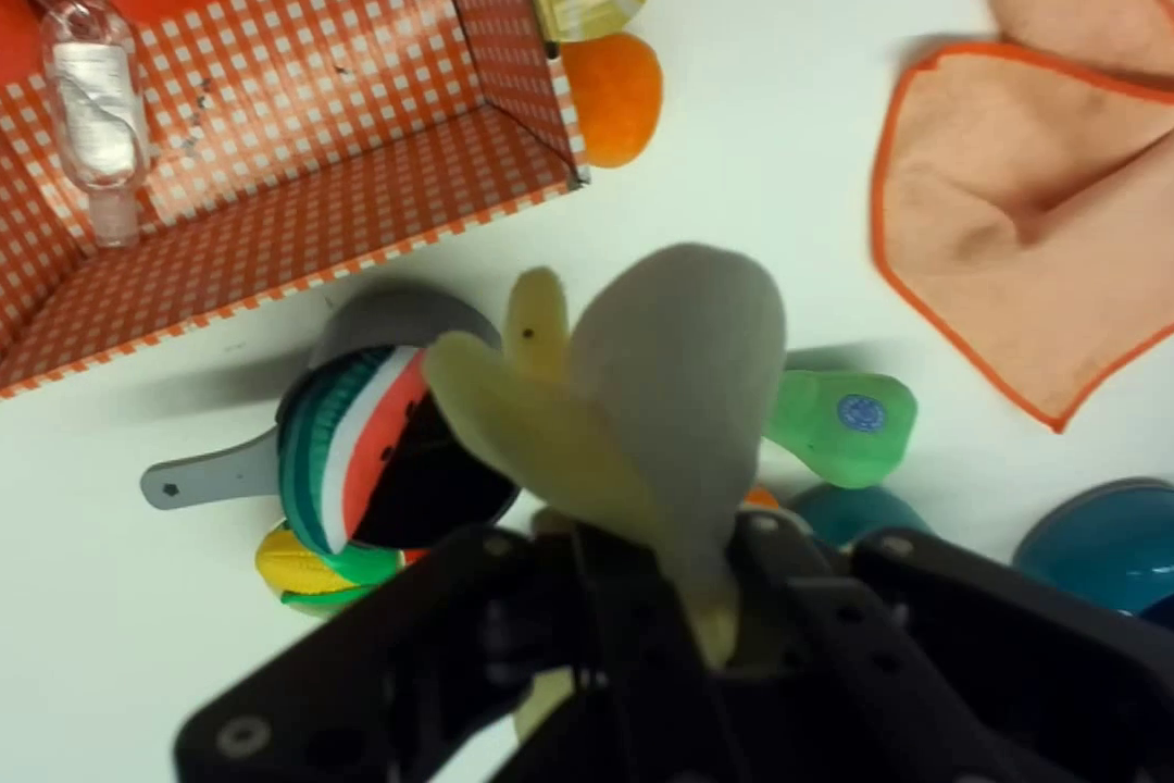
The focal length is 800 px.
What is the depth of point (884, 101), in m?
0.389
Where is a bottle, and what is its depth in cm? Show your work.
Pixel: (101, 119)
Endpoints: (55, 129), (145, 113)
Apparent size = √((145 - 55)² + (129 - 113)²) = 91 px
Real size ≈ 3.9 cm
Distance from the camera = focal length · real size / apparent size = 800 · 3.9 / 91 = 34.3 cm
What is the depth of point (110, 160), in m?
0.355
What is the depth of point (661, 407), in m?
0.131
